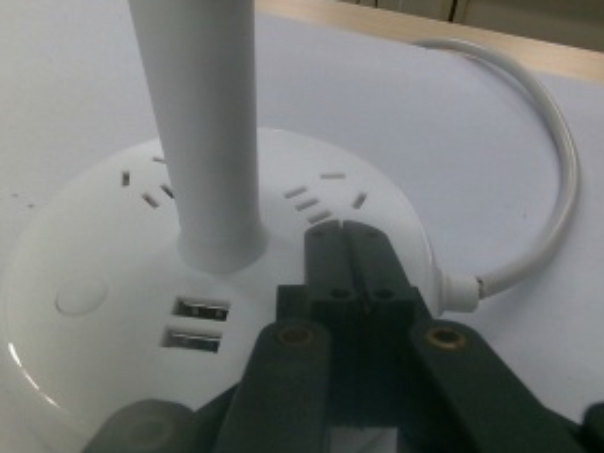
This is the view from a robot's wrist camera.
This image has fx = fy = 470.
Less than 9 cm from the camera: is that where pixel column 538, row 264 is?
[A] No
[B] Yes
A
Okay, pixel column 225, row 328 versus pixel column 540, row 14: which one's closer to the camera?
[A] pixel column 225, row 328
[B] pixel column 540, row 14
A
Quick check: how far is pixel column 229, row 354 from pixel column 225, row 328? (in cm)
0.7 cm
